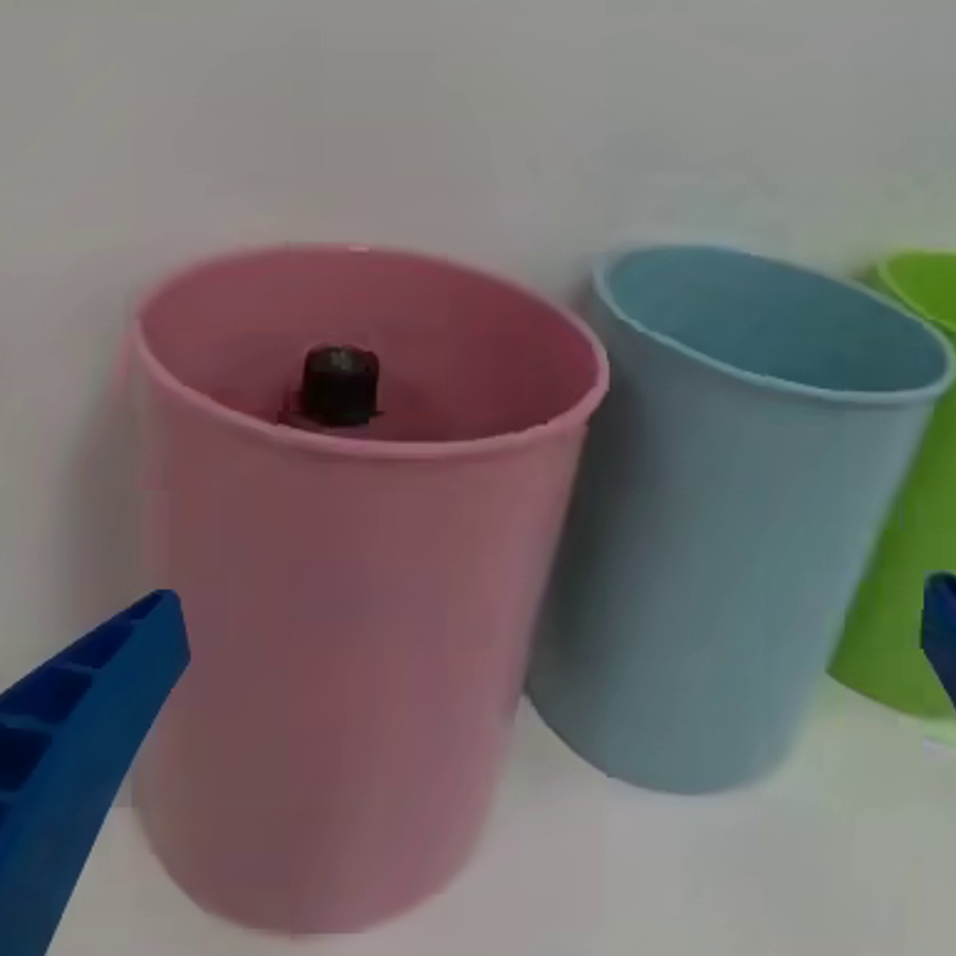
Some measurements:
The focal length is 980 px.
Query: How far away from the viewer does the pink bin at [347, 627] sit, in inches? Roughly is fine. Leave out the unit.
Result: 12
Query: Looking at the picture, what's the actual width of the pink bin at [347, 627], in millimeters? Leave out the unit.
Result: 142
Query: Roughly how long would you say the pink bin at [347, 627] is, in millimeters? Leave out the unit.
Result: 266
